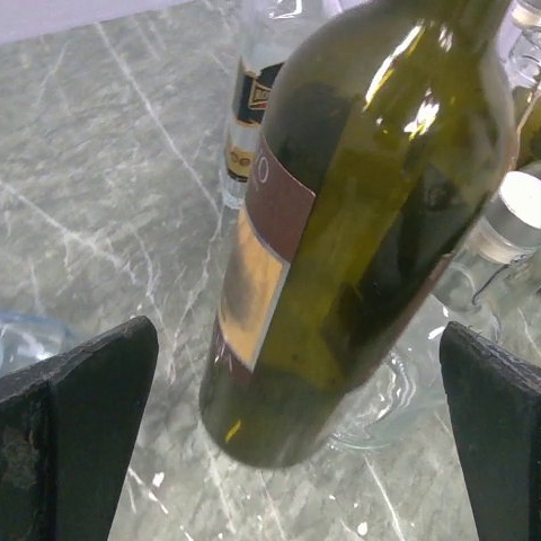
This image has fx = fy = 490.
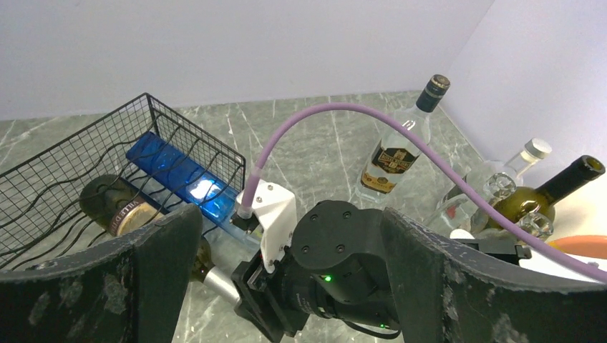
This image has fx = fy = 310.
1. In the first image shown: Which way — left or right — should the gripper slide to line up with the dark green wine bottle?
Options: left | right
right
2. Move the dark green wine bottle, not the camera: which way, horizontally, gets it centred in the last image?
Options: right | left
left
